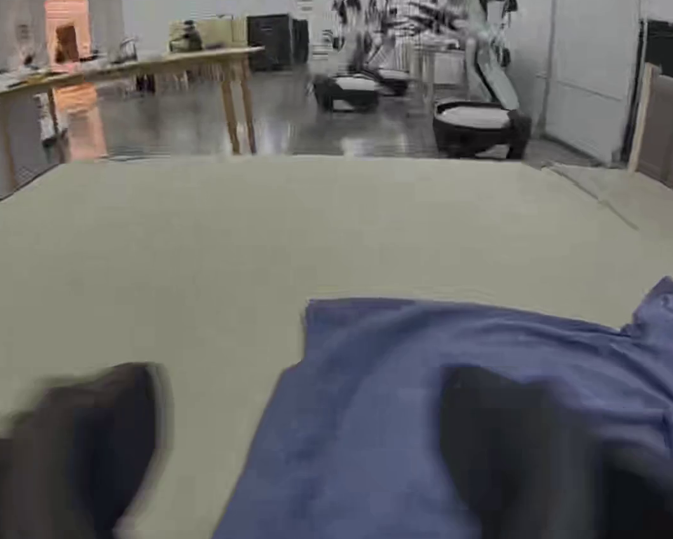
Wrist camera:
Between point column 202, row 396 and point column 337, row 176, which is at greater depth?
Answer:
point column 337, row 176
How do point column 400, row 112 and point column 576, row 9 compare, which is closer to the camera?
Answer:
point column 576, row 9
Is point column 133, row 244 more distant from the camera than 100 cm?
Answer:
no
What is the distance between point column 576, row 9 and point column 400, row 112, measured point to point in centimetres?
Answer:
213.0 cm
